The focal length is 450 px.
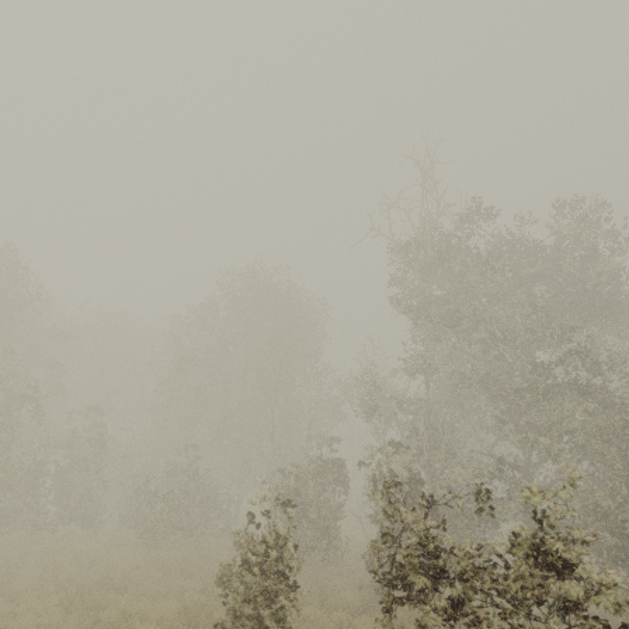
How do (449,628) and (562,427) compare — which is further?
(562,427)

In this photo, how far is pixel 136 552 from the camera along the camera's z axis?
58.4 feet

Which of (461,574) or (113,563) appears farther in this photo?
(113,563)

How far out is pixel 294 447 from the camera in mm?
23314

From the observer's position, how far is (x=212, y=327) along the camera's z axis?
3038 centimetres

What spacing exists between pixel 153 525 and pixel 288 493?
6.93 metres

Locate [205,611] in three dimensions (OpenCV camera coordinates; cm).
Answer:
(-267, 727, 1089)

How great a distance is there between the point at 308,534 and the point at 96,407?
1286 cm

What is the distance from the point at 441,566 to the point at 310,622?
7.06 metres

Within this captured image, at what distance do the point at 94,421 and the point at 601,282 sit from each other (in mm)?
22666

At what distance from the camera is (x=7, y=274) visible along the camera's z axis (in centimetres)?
2177

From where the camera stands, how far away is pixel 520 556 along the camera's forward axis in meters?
5.15

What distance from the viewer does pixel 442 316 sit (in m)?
15.7

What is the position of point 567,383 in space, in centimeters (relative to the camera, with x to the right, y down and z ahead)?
(730, 203, 1325)

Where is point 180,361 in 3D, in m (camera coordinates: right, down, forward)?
(-7.76, 2.76, 25.65)

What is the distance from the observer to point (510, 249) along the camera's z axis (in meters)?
18.5

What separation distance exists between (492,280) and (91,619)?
51.1 feet

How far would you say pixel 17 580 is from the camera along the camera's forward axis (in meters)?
12.9

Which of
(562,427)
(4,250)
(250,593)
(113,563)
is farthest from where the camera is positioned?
(4,250)

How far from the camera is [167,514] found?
20302 millimetres

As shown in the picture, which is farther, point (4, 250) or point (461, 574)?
point (4, 250)

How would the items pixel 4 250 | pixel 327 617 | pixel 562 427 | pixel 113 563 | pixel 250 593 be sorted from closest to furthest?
pixel 250 593
pixel 327 617
pixel 562 427
pixel 113 563
pixel 4 250

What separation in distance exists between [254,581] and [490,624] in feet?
12.7
